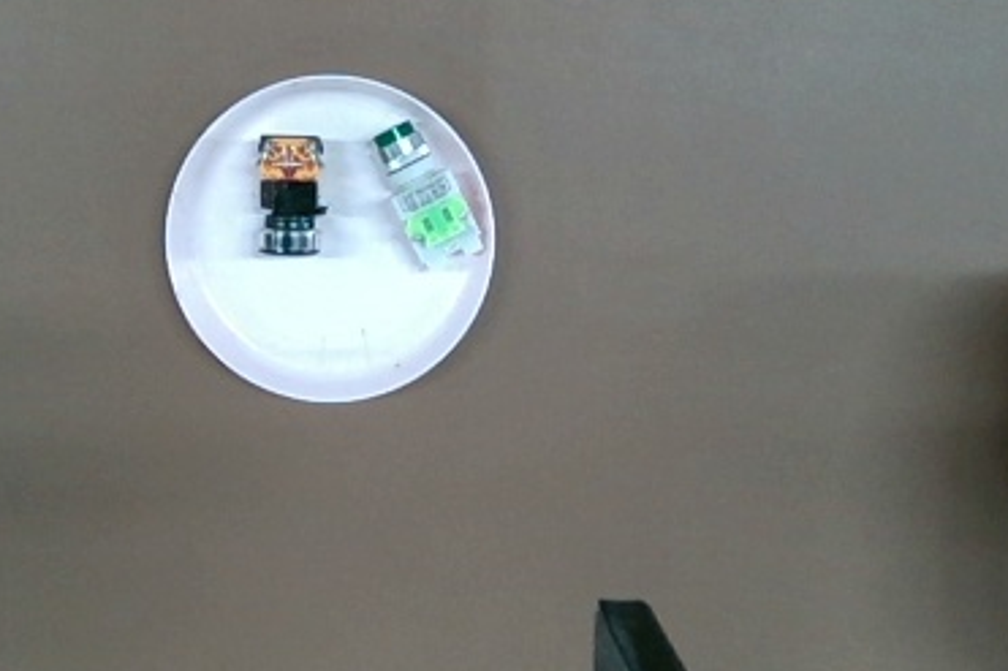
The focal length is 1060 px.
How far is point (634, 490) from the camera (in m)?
0.619
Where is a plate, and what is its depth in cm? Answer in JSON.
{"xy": [351, 321], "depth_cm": 61.0}
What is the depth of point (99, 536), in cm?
62.2
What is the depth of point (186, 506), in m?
0.620
